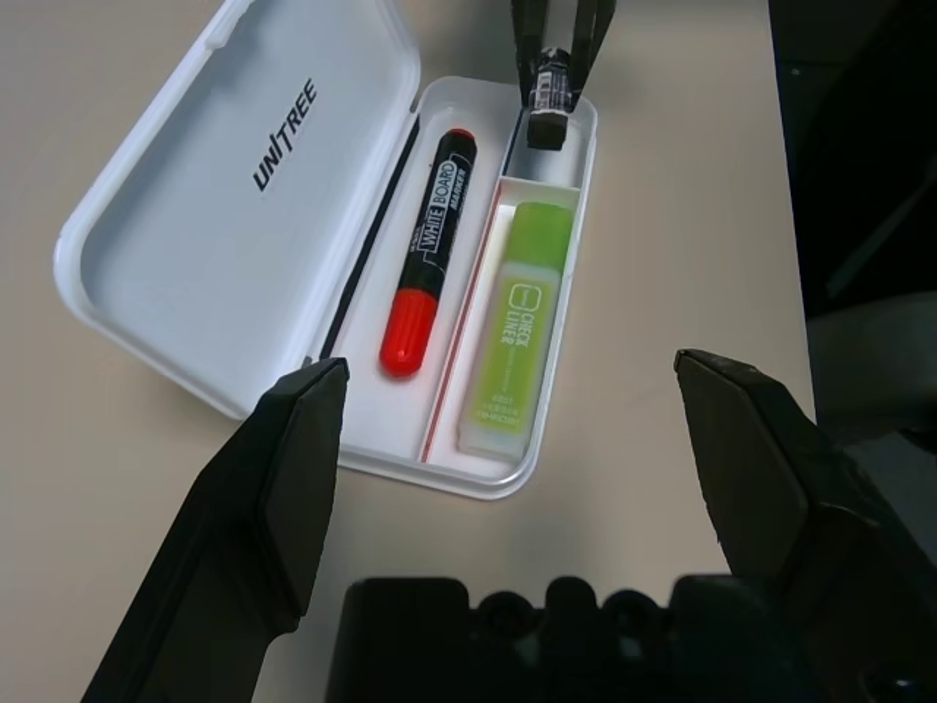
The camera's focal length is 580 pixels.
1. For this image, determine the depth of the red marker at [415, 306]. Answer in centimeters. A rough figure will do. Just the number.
22
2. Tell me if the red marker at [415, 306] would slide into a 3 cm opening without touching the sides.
yes
